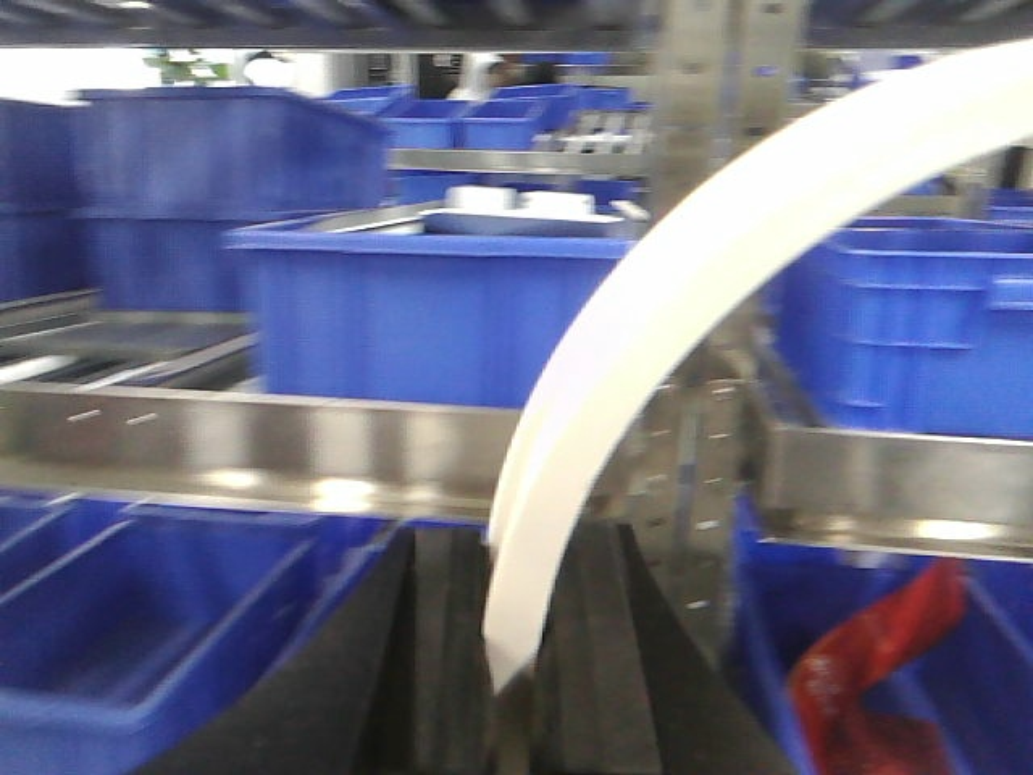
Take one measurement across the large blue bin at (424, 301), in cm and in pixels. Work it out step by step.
True span ~ 15.5 cm
Edge pixels: (417, 400), (429, 234)
Span in pixels = sqrt((429 - 417)**2 + (400 - 234)**2) = 166 px
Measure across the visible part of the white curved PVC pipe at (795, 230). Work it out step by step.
True span ~ 7.6 cm
Edge pixels: (494, 548), (962, 54)
Span in pixels = sqrt((962 - 494)**2 + (548 - 54)**2) = 680 px
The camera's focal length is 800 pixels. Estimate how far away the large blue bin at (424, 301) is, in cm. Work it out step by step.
Depth = focal length * true span / span in pixels = 800 * 15.5 / 166 = 74.7 cm
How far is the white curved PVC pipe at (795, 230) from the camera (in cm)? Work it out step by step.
Depth = focal length * true span / span in pixels = 800 * 7.6 / 680 = 8.9 cm
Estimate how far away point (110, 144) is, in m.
1.065
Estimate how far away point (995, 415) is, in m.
0.653
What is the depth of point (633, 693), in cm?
7.7
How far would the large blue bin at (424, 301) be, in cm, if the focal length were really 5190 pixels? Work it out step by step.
Depth = focal length * true span / span in pixels = 5190 * 15.5 / 166 = 484.6 cm
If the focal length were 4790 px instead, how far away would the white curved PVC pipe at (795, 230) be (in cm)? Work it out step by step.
Depth = focal length * true span / span in pixels = 4790 * 7.6 / 680 = 53.5 cm
